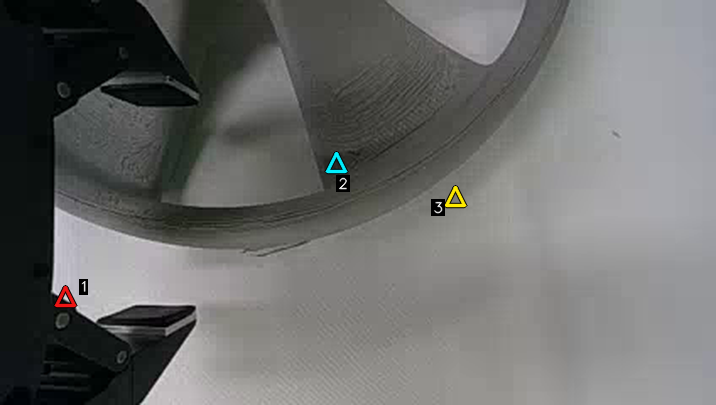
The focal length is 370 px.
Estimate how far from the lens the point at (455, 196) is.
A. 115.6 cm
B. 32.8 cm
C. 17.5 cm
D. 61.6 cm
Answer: C
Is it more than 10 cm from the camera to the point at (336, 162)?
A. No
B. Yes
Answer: B
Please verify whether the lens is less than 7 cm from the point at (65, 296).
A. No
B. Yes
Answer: A
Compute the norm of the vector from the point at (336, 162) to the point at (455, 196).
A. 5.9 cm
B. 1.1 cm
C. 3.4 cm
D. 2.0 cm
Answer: A
